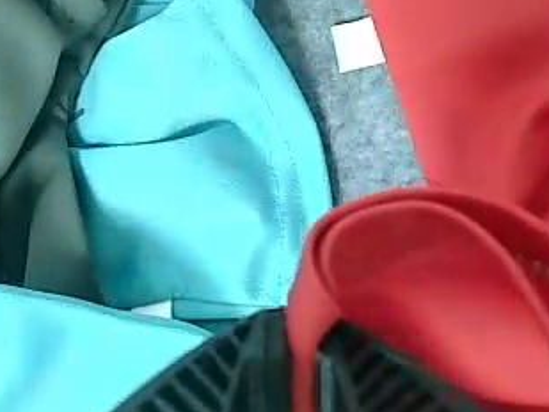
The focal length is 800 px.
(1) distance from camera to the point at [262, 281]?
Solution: 9.7 inches
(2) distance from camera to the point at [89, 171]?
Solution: 9.5 inches
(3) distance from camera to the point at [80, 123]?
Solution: 9.6 inches
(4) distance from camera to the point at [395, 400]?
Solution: 4.2 inches
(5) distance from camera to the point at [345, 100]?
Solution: 9.7 inches
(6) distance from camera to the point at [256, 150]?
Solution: 9.5 inches
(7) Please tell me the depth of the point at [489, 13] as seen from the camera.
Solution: 8.1 inches
